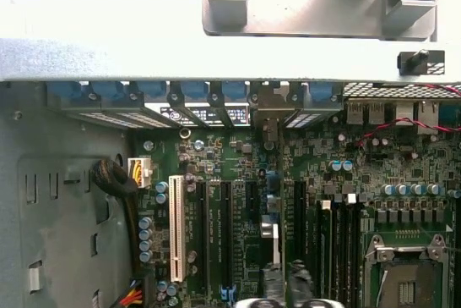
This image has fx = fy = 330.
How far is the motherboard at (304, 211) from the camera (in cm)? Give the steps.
Physical size ≈ 27.4 cm
Edges: (138, 204), (455, 218)
Size in pixels = √((455 − 138)² + (218 − 204)²) = 317 px
Depth = focal length × physical size / size in pixels = 330 × 27.4 / 317 = 28.5 cm
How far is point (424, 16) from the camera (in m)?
0.30
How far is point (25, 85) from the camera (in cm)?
15.3
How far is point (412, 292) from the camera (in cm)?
29.1
